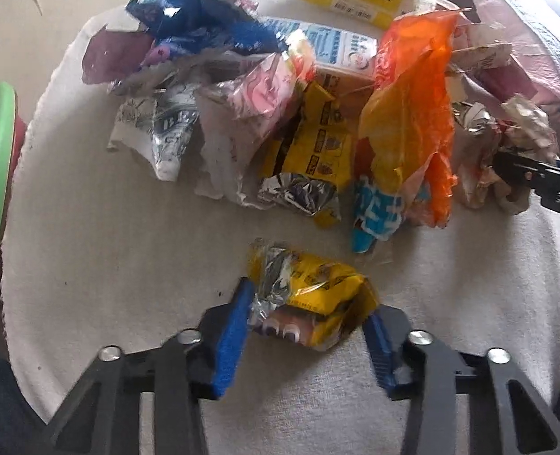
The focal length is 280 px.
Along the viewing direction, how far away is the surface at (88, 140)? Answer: around 0.158 meters
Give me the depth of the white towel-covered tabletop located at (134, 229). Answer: around 0.142 meters
